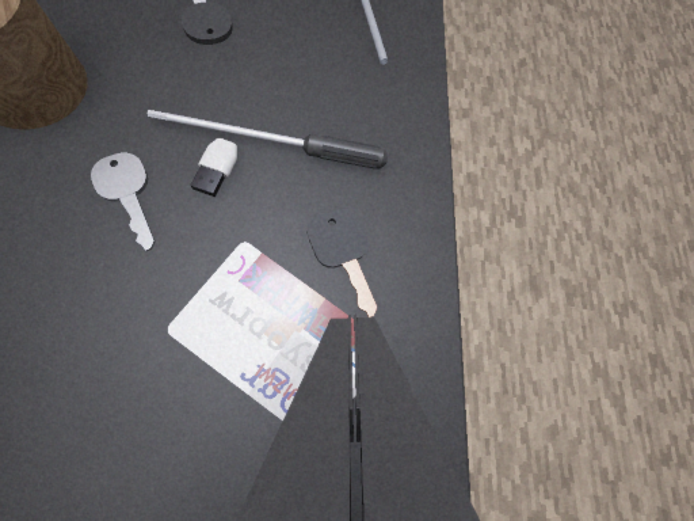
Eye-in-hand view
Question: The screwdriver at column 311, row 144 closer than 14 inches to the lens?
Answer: yes

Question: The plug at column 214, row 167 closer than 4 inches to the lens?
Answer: no

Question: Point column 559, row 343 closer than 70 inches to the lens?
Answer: yes

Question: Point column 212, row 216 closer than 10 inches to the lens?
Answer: yes

